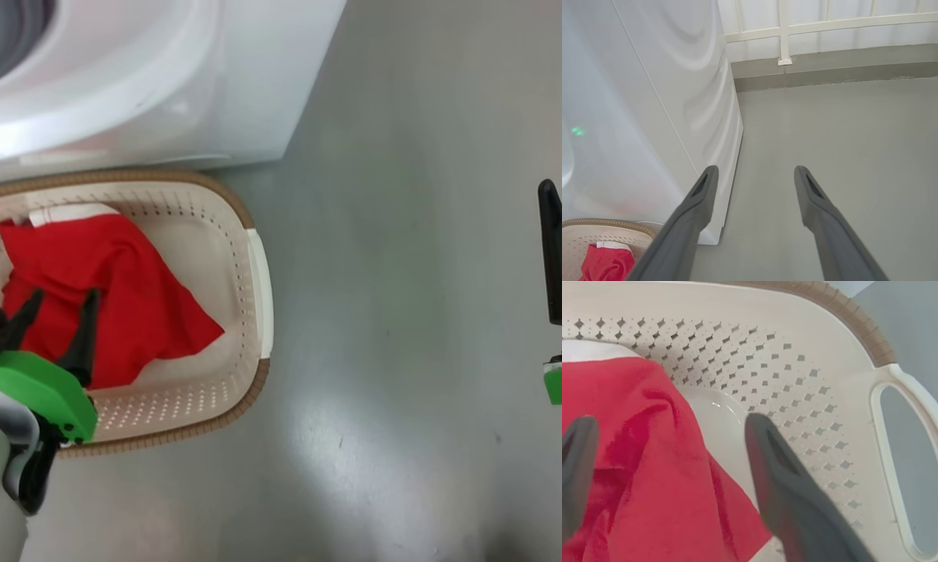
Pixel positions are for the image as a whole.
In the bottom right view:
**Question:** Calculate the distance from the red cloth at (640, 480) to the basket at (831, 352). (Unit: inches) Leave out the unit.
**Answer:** 5.8

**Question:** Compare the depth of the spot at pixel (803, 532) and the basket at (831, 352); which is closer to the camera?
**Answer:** spot at pixel (803, 532)

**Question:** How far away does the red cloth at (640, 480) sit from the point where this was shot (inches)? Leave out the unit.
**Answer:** 8.7

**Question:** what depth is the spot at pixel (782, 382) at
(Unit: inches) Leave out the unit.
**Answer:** 11.6

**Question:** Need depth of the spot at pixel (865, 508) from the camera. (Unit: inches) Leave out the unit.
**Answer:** 10.1

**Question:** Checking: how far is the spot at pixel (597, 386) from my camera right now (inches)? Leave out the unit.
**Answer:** 9.1

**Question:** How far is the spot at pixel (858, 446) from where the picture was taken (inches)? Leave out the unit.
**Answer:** 10.2

